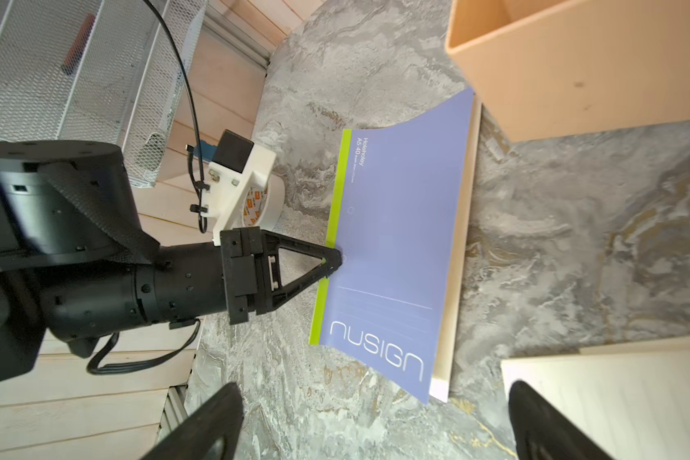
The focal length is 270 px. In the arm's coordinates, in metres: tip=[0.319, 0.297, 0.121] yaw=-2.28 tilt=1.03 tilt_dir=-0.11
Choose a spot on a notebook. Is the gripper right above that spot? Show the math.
Notebook: at (395, 264)
Spot straight below the gripper: (499, 374)
Gap right in the picture ≈ -0.077 m
Gap up in the picture ≈ 0.078 m
Picture right, in the arm's axes = (cos(yaw), sin(yaw)) = (cos(-2.28), sin(-2.28)) = (-0.651, -0.759)
Picture up, in the arm's axes = (-sin(yaw), cos(yaw)) = (0.759, -0.651)
Move = gap right × picture right + gap up × picture up = -0.077 × (-0.651, -0.759) + 0.078 × (0.759, -0.651) = (0.109, 0.008) m
Goal = tip + move = (0.319, 0.297) + (0.109, 0.008) = (0.428, 0.305) m
Distance to move = √(0.109² + 0.008²) = 0.109 m
Lined up (within 0.02 m)? 0.109 ≥ 0.02, so no
